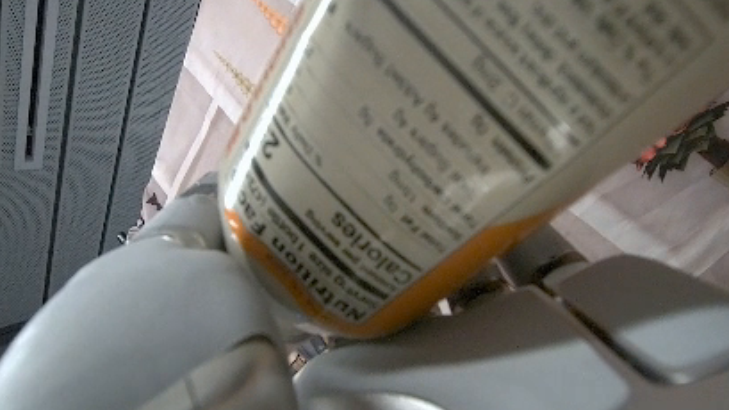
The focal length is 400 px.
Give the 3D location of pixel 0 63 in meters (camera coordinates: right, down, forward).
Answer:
(-1.029, -0.366, 1.077)

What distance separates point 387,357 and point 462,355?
1.4 centimetres

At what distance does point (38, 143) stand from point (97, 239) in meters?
0.480

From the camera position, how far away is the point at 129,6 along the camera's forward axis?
1250 millimetres

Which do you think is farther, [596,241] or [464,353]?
[596,241]

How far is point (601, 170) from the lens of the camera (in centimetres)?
6.2

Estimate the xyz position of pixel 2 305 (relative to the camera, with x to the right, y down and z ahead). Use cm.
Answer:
(-140.1, 35.9, 144.6)

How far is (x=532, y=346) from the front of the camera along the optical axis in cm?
6.2

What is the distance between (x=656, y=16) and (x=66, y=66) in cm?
155.8

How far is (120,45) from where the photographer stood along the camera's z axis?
4.228 ft

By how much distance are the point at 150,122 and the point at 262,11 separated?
1.094 meters

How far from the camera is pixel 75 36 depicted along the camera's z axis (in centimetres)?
118.3

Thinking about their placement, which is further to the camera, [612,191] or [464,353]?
[612,191]

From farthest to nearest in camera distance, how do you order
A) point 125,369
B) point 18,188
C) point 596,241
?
1. point 18,188
2. point 596,241
3. point 125,369

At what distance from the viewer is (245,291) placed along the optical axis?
0.061m

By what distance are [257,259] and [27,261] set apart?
1.859 meters

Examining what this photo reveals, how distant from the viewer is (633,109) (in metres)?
0.055

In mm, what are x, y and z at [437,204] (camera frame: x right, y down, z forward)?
(11, 0, 63)

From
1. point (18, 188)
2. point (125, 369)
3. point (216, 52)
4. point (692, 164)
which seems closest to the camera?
point (125, 369)

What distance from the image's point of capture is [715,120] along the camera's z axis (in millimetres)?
390

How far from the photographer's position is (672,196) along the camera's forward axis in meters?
0.409

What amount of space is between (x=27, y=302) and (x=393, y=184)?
2.026 meters

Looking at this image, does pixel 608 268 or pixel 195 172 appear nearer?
pixel 608 268
